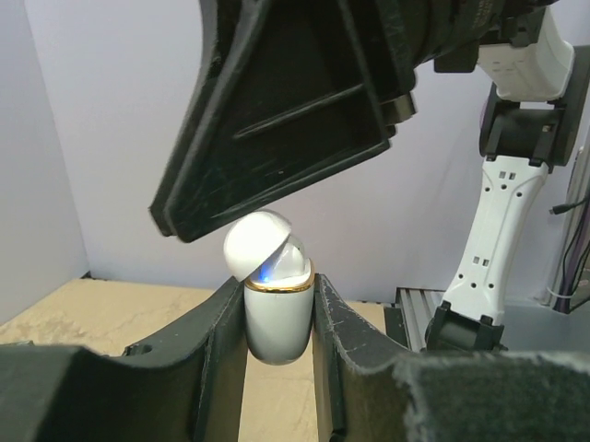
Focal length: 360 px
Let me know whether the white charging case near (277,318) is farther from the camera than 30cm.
no
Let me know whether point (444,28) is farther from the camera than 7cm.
yes
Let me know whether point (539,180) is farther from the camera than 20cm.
yes
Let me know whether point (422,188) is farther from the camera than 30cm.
yes
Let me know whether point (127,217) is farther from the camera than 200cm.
no
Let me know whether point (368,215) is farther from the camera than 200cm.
no
